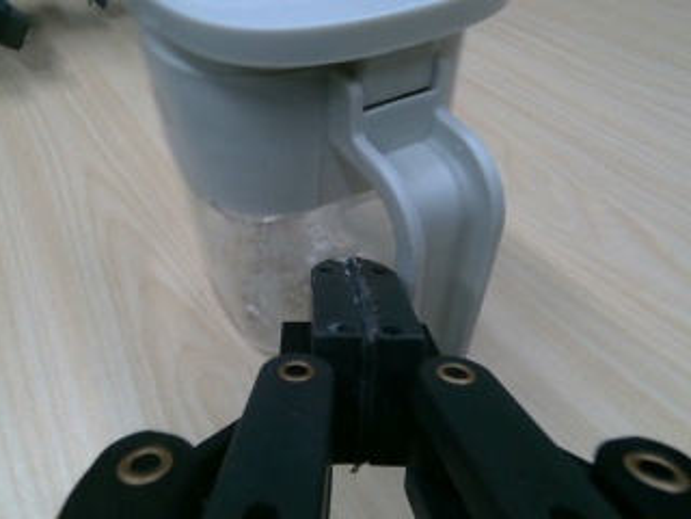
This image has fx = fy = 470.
Range to point (681, 295)?
A: 186 millimetres B: 118 millimetres
A

what's the gap in depth from point (16, 262) to point (560, 165)
A: 51 millimetres B: 227 millimetres C: 84 millimetres D: 138 millimetres
A

Compute the depth of point (26, 206) in camera coordinates.
A: 59 millimetres B: 390 millimetres C: 111 millimetres D: 208 millimetres
D

How far away does point (102, 310) sit from the point where this was shot?
A: 172 millimetres B: 274 millimetres
A

Need depth of point (648, 191) from the camera.
A: 118 millimetres B: 225 millimetres
B

What is the distance between the camera and point (353, 370)?
A: 46 millimetres B: 80 millimetres
B

